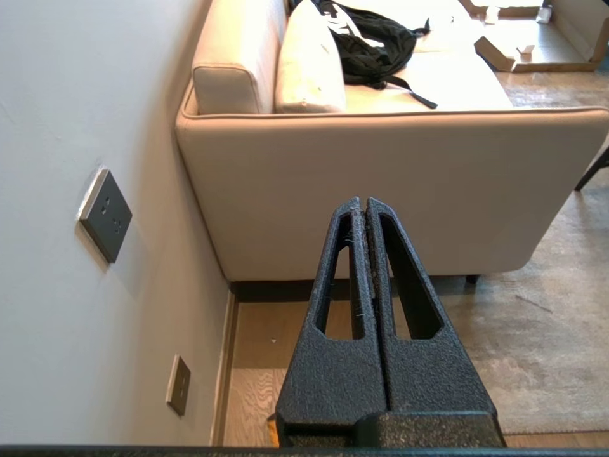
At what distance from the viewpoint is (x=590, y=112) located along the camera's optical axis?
2.482ft

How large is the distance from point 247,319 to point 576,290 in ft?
3.385

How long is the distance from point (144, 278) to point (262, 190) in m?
0.330

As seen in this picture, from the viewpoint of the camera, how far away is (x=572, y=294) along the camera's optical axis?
4.070 feet

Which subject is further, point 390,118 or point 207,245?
point 207,245

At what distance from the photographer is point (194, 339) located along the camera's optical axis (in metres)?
0.872

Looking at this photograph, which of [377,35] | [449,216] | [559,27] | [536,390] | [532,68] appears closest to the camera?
[449,216]

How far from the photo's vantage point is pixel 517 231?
0.999m

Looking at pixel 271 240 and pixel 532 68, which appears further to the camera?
pixel 532 68

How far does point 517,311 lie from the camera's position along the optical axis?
1.215 meters

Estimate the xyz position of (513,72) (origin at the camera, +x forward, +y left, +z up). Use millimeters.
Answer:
(2072, -1073, 803)

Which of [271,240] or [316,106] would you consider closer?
[316,106]

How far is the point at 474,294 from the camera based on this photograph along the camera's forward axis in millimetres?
1258

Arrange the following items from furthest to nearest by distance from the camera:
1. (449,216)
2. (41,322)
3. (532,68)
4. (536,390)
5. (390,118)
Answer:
(532,68) → (536,390) → (449,216) → (390,118) → (41,322)

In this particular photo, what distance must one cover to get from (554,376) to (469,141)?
0.743 meters

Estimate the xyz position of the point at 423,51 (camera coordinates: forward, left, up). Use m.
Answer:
(1.431, -0.416, 0.617)

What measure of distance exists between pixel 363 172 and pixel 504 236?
439 millimetres

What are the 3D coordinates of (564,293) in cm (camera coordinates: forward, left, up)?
(124.5, -81.3, -20.4)

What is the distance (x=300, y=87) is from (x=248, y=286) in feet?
2.225

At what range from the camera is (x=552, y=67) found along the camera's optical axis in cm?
208.5

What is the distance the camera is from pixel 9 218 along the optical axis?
0.359m

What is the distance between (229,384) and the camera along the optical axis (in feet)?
3.688

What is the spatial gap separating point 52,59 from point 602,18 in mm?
2473
